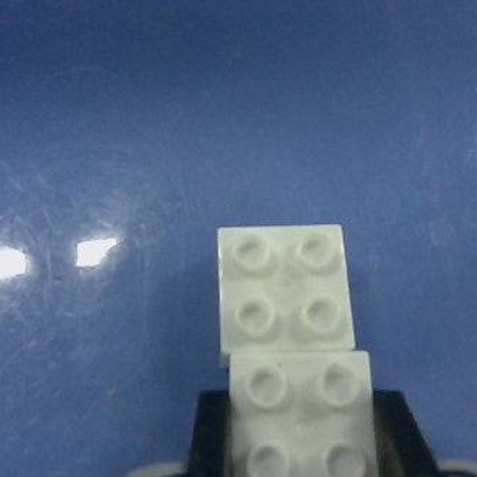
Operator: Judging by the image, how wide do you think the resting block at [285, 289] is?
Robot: 3.2 cm
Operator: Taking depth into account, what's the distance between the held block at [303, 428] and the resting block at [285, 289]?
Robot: 3.3 cm
